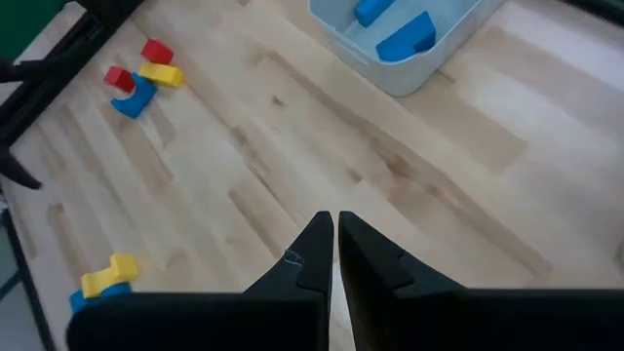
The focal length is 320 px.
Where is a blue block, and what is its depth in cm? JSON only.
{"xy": [131, 106], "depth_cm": 47.3}
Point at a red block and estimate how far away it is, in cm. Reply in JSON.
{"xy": [157, 53], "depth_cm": 47.5}
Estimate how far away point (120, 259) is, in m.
0.402
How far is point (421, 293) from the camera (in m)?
0.057
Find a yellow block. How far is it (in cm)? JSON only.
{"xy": [166, 74], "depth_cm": 46.8}
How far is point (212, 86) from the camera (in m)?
0.453
